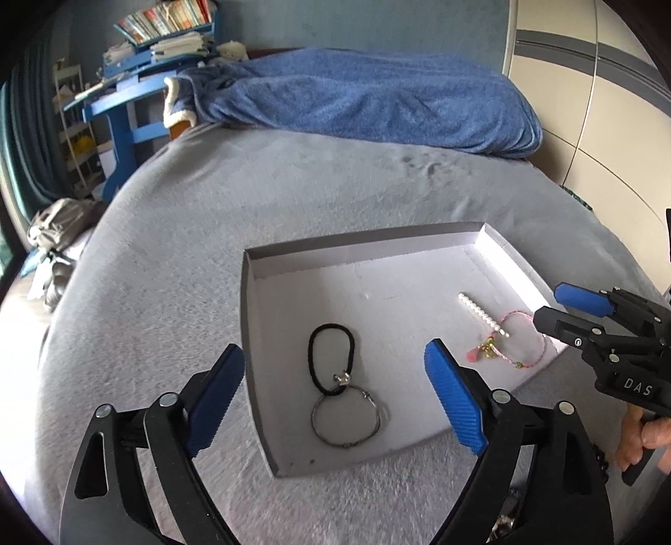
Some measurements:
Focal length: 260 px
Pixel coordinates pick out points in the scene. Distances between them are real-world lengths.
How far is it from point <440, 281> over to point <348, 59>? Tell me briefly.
Straight-line distance, point <440, 281> to point <348, 59>: 98.5 cm.

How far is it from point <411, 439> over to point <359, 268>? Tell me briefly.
Straight-line distance, point <411, 439> to point <359, 268>: 17.1 cm.

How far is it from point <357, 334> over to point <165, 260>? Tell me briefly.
Straight-line distance, point <357, 334> to point <165, 260>: 22.9 cm.

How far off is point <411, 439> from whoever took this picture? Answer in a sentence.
From the lens, point <411, 439> is about 14.8 cm away.

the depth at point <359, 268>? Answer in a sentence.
The camera sees point <359, 268> at a depth of 26.6 cm.

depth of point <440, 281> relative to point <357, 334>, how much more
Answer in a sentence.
From the viewpoint, point <440, 281> is farther than point <357, 334> by approximately 4.9 cm.

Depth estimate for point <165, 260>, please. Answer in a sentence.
Seen from the camera, point <165, 260> lies at a depth of 25.3 cm.

